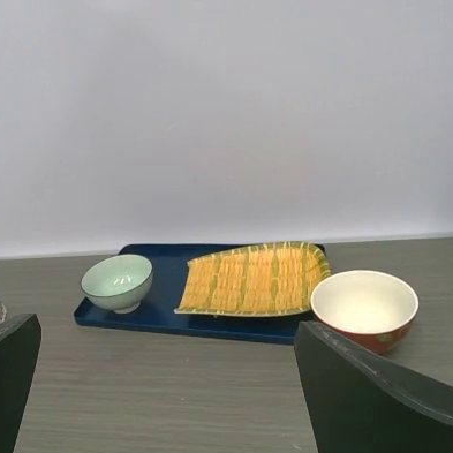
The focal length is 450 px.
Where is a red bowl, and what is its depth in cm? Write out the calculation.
Position in the image: (369, 306)
Edge pixels: (321, 282), (410, 327)
Size in the image = sqrt((410 - 321)**2 + (327 - 282)**2) = 100 px
Real size ~ 11.6 cm
Distance = focal length * real size / size in the image = 450 * 11.6 / 100 = 52.2 cm
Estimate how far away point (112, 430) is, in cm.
52.1
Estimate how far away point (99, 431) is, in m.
0.52
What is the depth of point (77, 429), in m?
0.53
